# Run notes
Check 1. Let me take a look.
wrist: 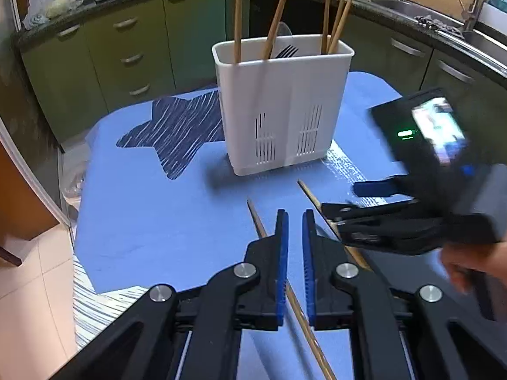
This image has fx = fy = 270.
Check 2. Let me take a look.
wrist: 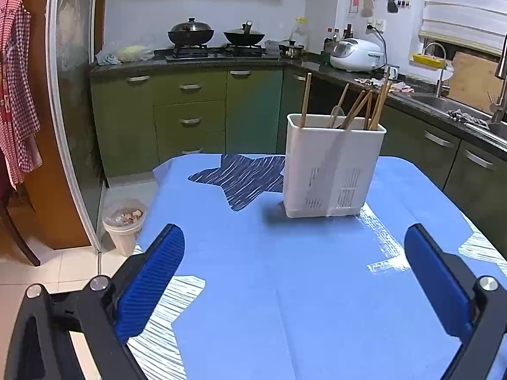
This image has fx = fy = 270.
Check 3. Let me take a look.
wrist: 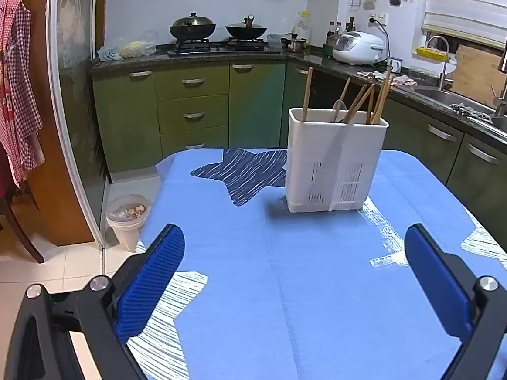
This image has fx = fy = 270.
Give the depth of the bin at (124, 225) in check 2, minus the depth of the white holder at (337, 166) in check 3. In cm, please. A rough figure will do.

65 centimetres

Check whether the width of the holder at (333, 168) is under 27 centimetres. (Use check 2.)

yes

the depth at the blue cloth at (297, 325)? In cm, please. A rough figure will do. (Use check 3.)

25 centimetres

